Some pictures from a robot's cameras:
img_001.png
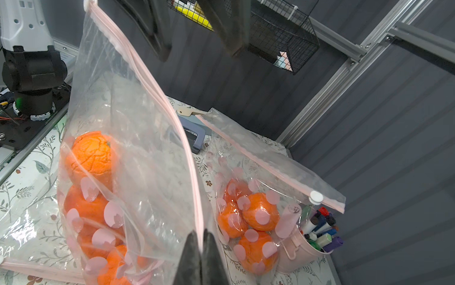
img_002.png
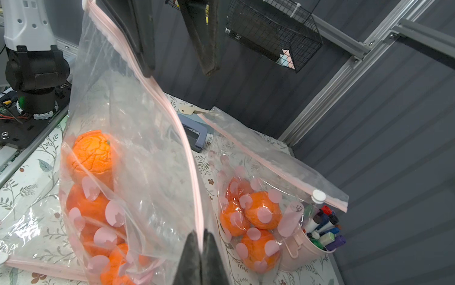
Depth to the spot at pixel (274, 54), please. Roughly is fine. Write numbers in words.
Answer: Fifty centimetres
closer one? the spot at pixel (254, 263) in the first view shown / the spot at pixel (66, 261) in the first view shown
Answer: The spot at pixel (66, 261) in the first view shown
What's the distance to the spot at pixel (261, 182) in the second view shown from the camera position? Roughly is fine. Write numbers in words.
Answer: Forty-three centimetres
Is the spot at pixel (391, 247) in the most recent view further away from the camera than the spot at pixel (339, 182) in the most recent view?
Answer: No
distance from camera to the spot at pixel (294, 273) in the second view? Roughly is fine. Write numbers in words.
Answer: Forty-eight centimetres
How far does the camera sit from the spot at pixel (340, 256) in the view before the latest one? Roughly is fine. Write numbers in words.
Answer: Sixty centimetres
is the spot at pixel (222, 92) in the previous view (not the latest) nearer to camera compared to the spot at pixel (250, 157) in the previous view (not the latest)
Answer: No
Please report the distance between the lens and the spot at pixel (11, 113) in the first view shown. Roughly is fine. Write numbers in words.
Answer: Thirty-five centimetres
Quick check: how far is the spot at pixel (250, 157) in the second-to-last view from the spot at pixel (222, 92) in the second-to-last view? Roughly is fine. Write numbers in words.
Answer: Forty-two centimetres
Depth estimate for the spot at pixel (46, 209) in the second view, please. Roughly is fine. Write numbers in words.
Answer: Thirty centimetres
